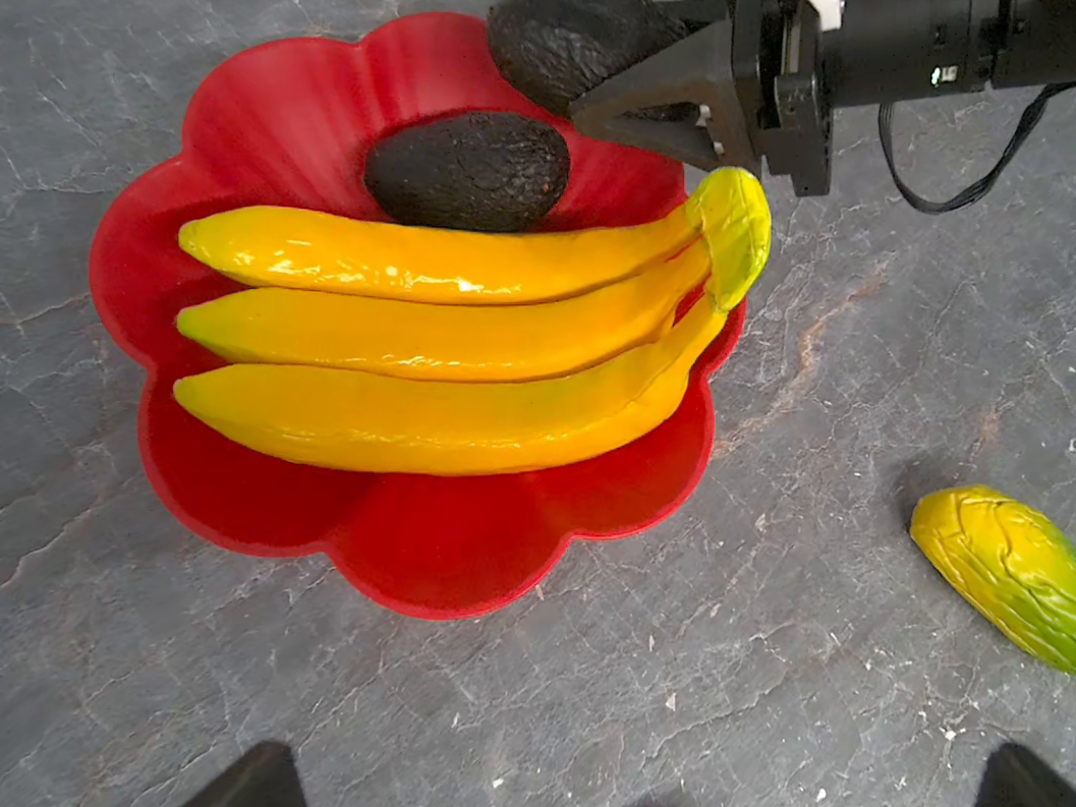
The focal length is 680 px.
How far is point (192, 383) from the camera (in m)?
0.235
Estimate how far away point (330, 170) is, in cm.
32.0
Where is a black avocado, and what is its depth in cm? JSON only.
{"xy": [471, 170], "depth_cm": 29.9}
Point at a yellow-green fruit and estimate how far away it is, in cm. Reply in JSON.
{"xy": [1001, 552], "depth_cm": 31.0}
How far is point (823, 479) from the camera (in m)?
0.349
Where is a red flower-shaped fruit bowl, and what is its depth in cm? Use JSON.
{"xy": [444, 548], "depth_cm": 26.1}
